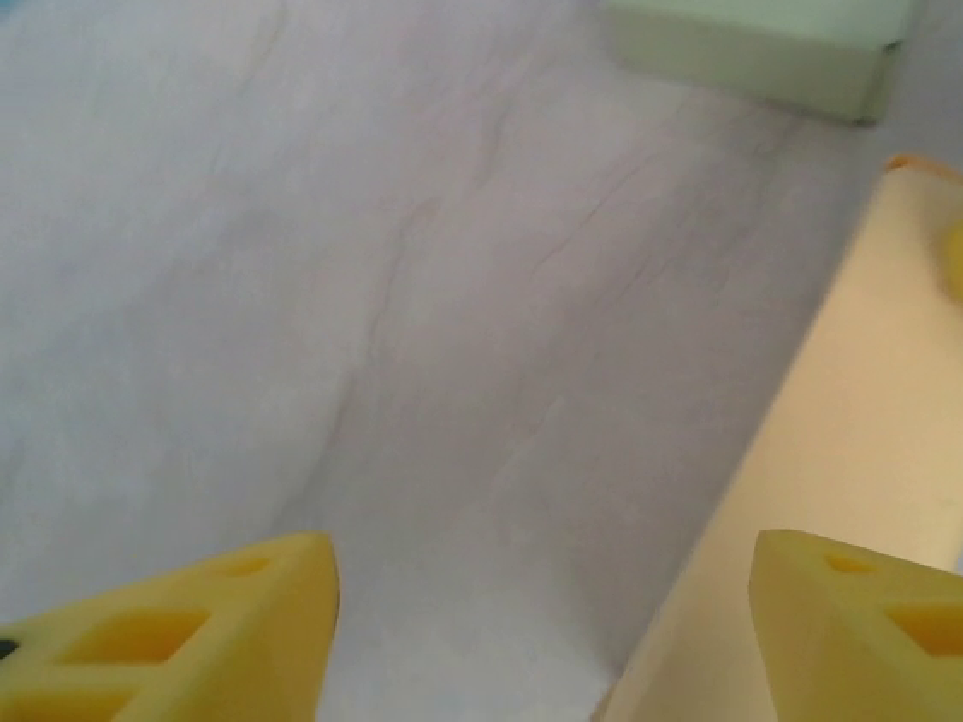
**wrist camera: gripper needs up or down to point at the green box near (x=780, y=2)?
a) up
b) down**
a)

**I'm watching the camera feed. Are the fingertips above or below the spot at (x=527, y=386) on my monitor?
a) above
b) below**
b)

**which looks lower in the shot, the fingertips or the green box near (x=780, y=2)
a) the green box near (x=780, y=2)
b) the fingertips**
b)

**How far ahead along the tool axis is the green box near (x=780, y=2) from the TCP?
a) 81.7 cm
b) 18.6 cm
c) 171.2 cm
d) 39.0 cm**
b)

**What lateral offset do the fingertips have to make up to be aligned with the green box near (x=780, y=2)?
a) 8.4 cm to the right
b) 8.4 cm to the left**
a)

